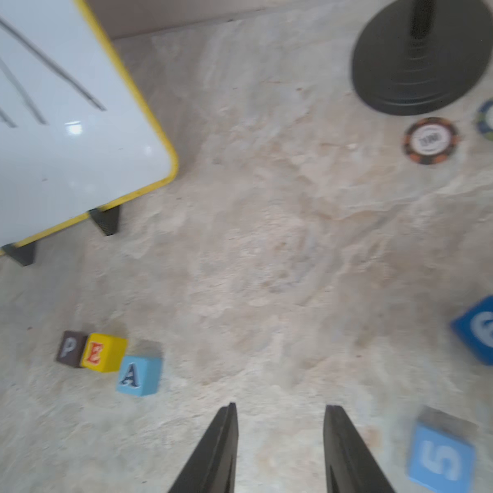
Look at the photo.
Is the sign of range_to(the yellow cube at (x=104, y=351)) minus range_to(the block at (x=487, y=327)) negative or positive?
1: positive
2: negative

1: positive

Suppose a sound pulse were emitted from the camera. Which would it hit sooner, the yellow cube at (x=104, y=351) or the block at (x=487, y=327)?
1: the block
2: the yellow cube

1: the block

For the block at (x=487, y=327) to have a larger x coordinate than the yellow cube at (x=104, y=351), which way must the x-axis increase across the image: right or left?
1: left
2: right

2: right

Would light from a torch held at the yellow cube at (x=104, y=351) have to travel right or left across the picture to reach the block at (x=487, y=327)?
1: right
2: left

1: right

